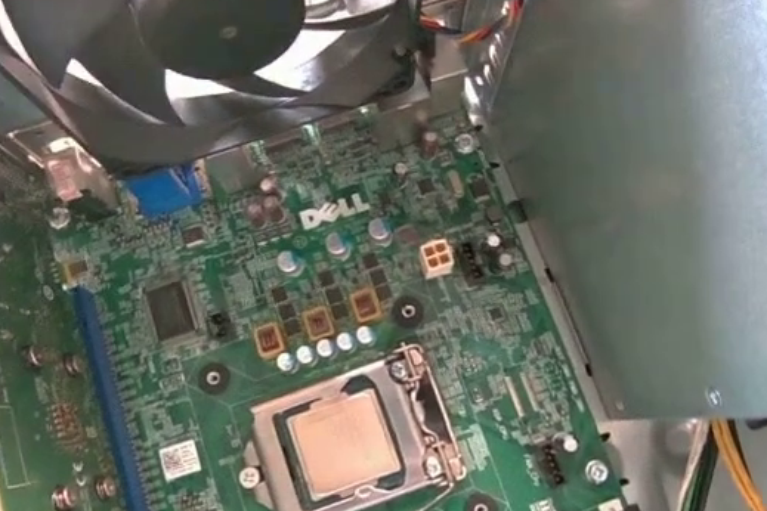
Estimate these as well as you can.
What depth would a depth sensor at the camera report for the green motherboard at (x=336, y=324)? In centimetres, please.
22 centimeters

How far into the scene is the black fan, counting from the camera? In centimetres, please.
13 centimeters

